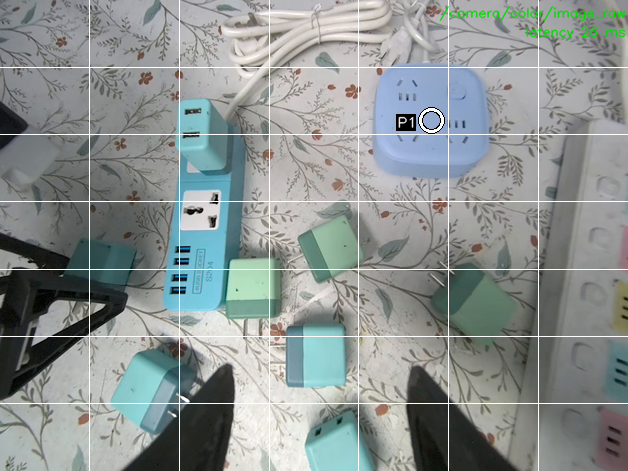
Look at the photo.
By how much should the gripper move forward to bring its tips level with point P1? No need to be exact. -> Looks like 19cm.
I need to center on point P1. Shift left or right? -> Confirmed: right.
